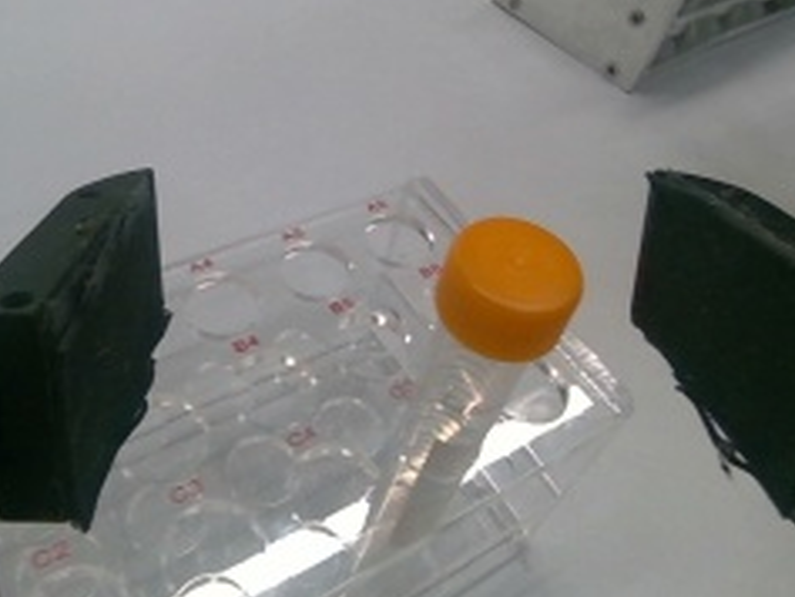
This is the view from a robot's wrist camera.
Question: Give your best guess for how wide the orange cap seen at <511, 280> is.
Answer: Probably around 0.8 in.

